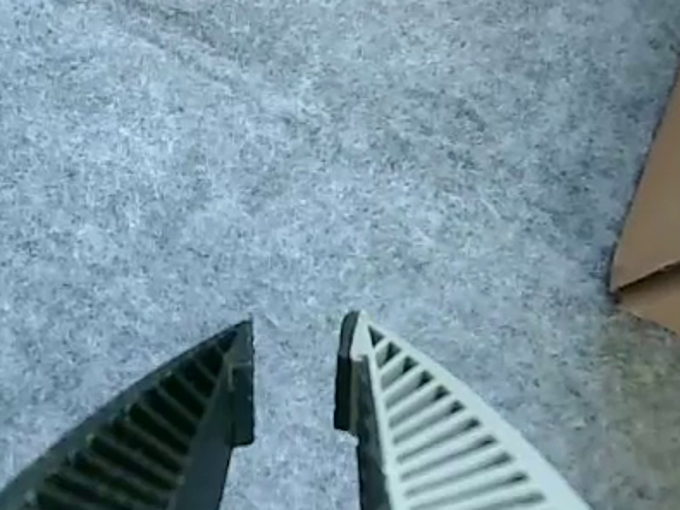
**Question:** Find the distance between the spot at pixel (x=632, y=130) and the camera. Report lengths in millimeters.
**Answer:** Approx. 176 mm.

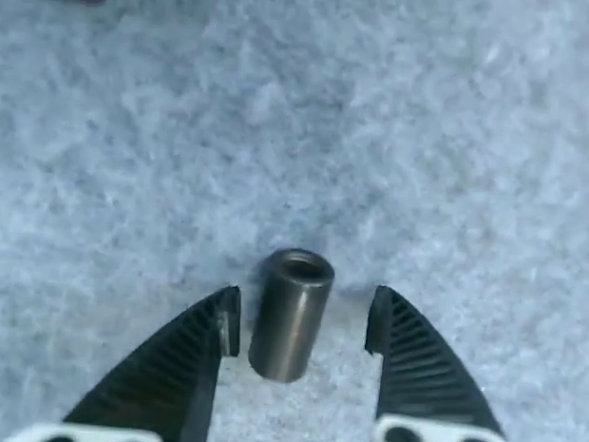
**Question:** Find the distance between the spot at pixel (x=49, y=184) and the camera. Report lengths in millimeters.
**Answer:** Approx. 116 mm.

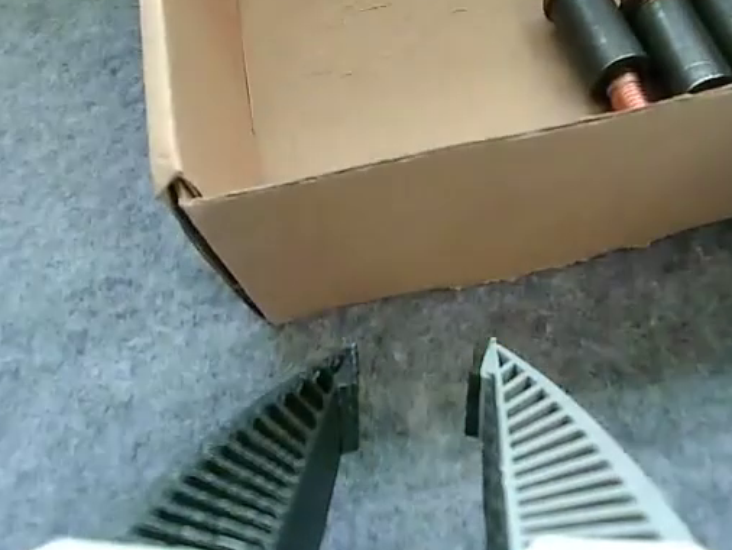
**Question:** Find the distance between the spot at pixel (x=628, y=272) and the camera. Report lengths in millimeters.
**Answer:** Approx. 160 mm.

